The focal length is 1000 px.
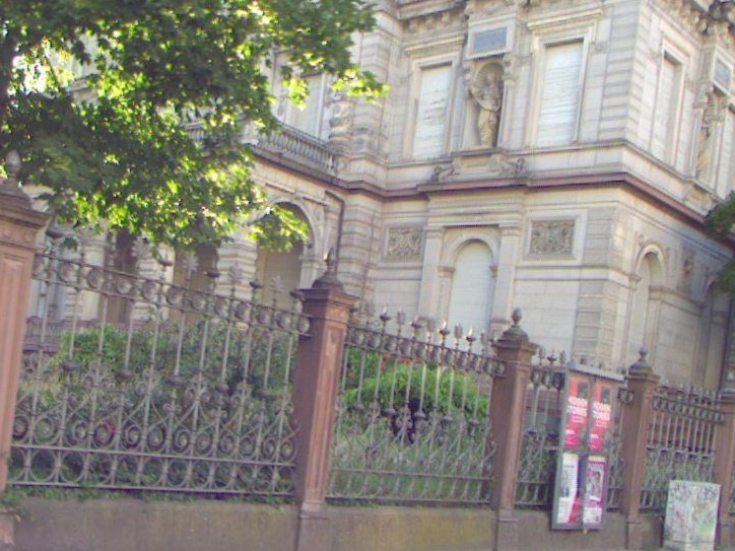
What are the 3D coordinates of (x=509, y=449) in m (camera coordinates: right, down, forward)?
(1.60, 1.91, 11.63)

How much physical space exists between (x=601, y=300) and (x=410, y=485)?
17251 millimetres

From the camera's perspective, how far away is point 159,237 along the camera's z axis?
871 cm

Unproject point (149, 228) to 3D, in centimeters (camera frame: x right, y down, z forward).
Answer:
(-204, -43, 934)

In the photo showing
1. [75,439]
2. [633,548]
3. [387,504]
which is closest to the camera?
[75,439]

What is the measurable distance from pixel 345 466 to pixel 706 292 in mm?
24234

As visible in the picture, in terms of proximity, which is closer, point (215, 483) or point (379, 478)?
point (215, 483)

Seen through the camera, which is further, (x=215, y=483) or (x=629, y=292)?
(x=629, y=292)

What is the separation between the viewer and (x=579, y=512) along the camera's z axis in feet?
42.3

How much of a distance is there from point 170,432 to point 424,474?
3.65m

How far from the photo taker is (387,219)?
31.7 metres

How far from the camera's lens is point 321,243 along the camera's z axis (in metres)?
30.7

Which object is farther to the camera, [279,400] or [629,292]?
[629,292]

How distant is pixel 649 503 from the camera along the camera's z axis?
16.0 meters

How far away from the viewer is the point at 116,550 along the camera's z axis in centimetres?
722

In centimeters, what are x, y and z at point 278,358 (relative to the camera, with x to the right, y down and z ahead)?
(-92, 83, 1040)

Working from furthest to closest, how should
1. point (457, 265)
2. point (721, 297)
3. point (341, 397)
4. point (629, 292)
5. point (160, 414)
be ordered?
point (721, 297), point (457, 265), point (629, 292), point (341, 397), point (160, 414)

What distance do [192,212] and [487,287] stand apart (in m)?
21.5

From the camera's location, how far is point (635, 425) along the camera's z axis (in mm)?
14374

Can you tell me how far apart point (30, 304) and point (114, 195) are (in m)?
1.95

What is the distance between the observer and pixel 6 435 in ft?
21.3

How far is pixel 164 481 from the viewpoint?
7.85 metres

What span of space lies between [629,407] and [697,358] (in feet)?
59.4
